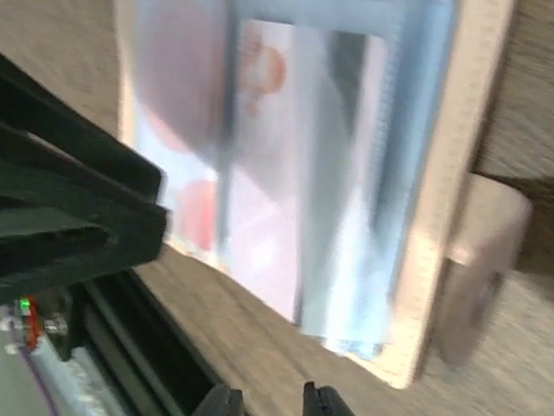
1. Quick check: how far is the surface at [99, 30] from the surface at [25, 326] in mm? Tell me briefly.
222 mm
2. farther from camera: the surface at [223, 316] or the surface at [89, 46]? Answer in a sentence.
The surface at [89, 46] is further away.
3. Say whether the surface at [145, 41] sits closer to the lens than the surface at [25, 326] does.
Yes
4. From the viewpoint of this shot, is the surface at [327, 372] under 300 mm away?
Yes
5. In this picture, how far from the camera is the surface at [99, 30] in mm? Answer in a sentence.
That's 234 mm.
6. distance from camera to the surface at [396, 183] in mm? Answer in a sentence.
It's 126 mm away.
